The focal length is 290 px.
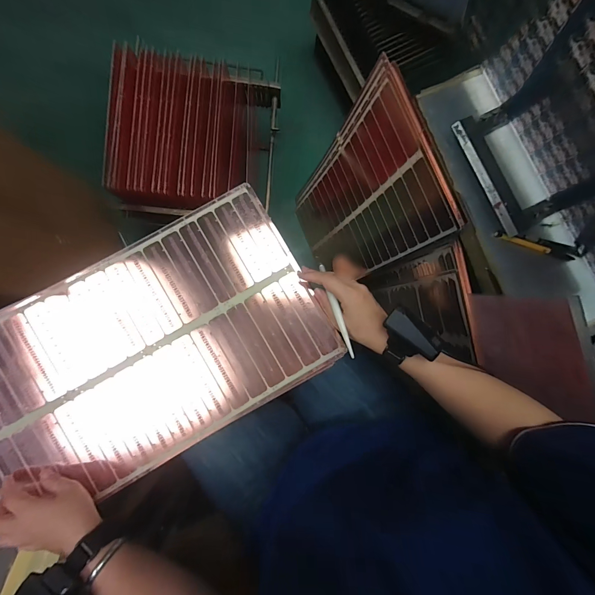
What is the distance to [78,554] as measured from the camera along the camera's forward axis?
332mm

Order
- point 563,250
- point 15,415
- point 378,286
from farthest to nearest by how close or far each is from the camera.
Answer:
point 378,286
point 563,250
point 15,415

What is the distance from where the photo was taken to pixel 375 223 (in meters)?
0.681

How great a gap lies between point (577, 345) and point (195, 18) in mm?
1704

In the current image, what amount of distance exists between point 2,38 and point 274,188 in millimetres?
892

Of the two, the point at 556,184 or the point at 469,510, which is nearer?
the point at 469,510

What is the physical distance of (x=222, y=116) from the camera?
26.29 inches

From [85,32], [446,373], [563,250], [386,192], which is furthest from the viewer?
[85,32]

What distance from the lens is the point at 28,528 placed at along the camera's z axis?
350 mm

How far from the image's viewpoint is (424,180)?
1.710 feet

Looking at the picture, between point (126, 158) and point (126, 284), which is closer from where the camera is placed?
point (126, 284)

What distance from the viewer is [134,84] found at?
656 millimetres

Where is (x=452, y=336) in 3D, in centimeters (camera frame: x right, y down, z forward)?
(33.0, 8.3, 61.3)

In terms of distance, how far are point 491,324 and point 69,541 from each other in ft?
2.234

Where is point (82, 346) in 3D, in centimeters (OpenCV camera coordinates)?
(-32.3, 7.3, 43.1)

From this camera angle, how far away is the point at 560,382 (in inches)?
16.35

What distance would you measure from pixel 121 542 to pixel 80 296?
1.092 feet

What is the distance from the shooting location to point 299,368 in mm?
442

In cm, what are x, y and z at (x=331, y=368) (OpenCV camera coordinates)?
(5.4, 11.1, 45.1)

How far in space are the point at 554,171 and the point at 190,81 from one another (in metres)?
0.742

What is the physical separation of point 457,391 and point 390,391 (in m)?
0.103

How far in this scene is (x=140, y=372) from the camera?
43.9 centimetres

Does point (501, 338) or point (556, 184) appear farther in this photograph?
point (501, 338)
